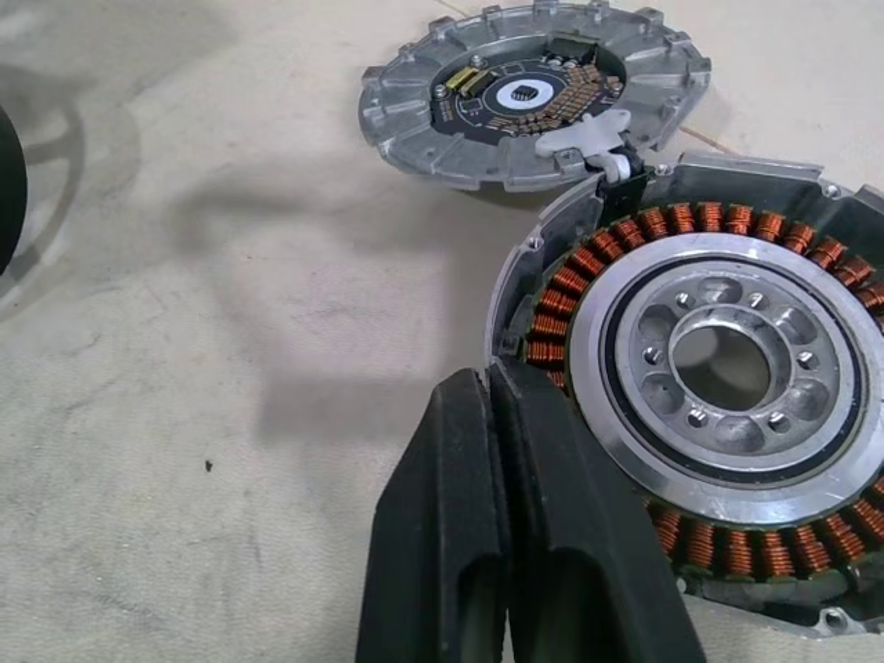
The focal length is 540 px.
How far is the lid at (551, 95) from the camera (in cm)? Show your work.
True span ~ 9.3 cm
Edges: (362, 95), (700, 95)
Apparent span = 700 - 362 = 338 px
Distance from the camera = focal length * true span / apparent span = 540 * 9.3 / 338 = 14.9 cm
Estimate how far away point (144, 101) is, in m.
0.19
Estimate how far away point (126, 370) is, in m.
0.14
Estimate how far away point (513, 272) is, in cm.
11.6
